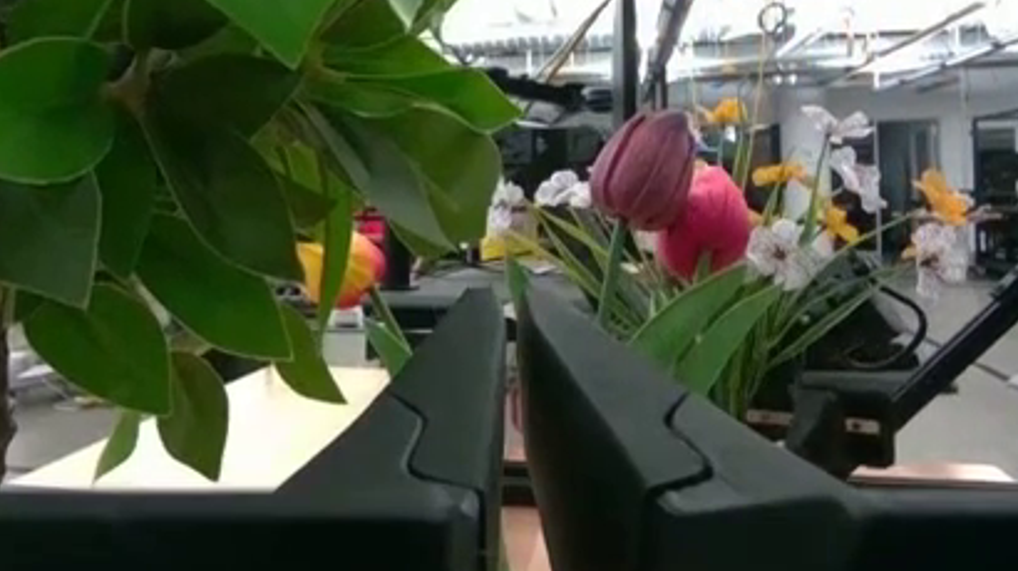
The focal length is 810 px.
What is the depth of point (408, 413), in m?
0.070
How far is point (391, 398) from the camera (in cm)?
7.3
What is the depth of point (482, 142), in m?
0.148
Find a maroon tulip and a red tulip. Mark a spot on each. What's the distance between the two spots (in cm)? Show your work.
Maroon tulip: at (641, 172), depth ≈ 31.0 cm
Red tulip: at (708, 229), depth ≈ 32.2 cm
Offset in the image plane ≈ 3.8 cm
Depth offset = 32.2 - 31.0 = 1.2 cm
Straight-line distance = √(offset in the image plane² + depth offset²) = √(3.8² + 1.2²) = 4.0 cm
